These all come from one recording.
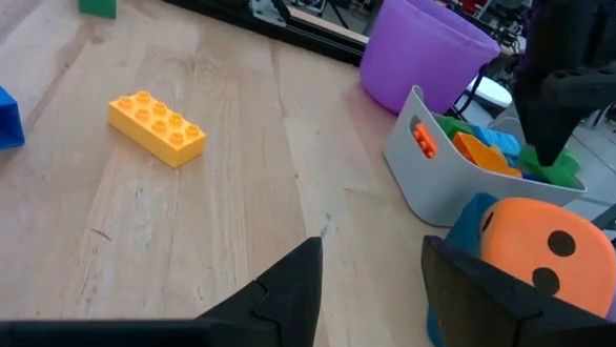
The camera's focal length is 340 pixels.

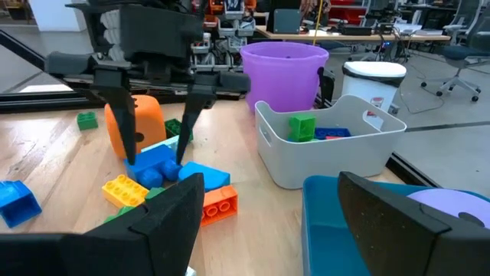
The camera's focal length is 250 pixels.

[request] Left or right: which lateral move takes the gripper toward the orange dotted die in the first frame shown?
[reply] right
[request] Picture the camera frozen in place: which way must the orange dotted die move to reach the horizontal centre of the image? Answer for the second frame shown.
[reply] right
